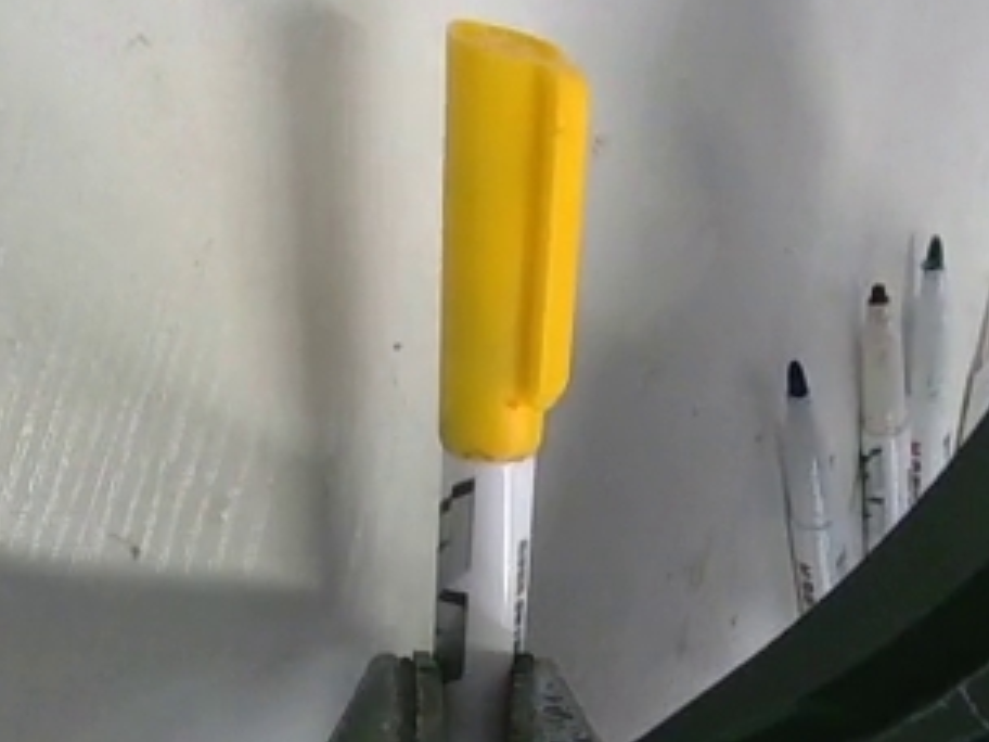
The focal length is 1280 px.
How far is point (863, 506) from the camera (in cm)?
28.0
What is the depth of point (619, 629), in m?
0.208
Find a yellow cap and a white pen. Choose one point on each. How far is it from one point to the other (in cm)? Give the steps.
Yellow cap: pixel (515, 89), depth: about 11.3 cm
White pen: pixel (883, 375), depth: about 26.5 cm
Offset across the image: about 8.1 cm
Depth offset = 26.5 - 11.3 = 15.2 cm
Total distance = sqrt(offset across the image^2 + depth offset^2) = sqrt(8.1^2 + 15.2^2) = 17.2 cm
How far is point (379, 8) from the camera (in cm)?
13.8
